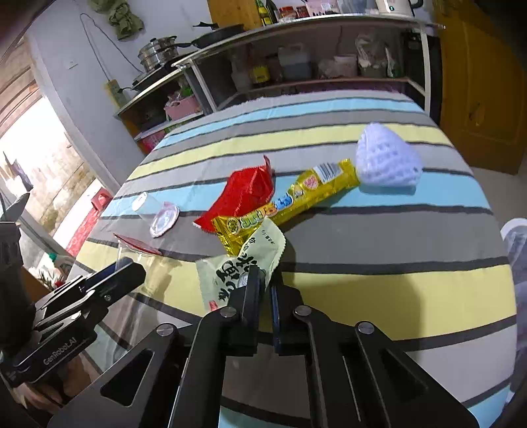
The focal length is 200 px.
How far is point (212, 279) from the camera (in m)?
0.138
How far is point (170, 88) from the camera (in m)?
0.919
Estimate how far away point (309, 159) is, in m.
0.209
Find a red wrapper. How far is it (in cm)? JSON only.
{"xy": [249, 188], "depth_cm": 17.9}
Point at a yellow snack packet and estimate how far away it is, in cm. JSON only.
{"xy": [321, 181], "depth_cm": 14.4}
